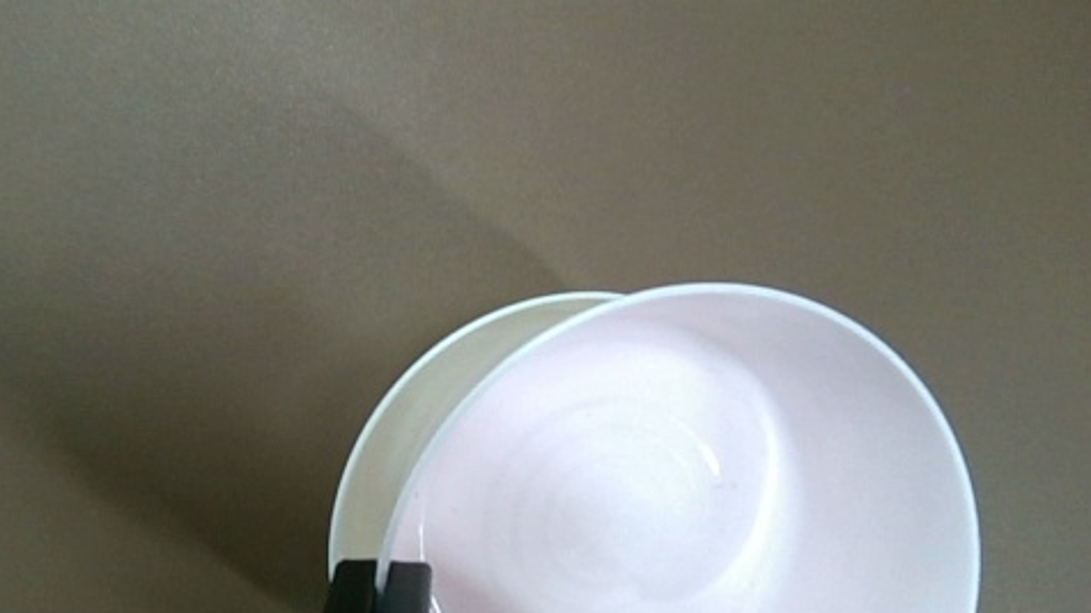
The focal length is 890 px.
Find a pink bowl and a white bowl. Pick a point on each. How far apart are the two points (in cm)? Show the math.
Pink bowl: pixel (708, 522), depth ≈ 19.8 cm
White bowl: pixel (377, 435), depth ≈ 23.1 cm
Gap in the image plane ≈ 7.7 cm
Depth gap = 23.1 - 19.8 = 3.3 cm
Straight-line distance = √(gap in the image plane² + depth gap²) = √(7.7² + 3.3²) = 8.4 cm
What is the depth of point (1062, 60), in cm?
27.2
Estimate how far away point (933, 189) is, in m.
0.268
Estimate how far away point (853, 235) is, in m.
0.265
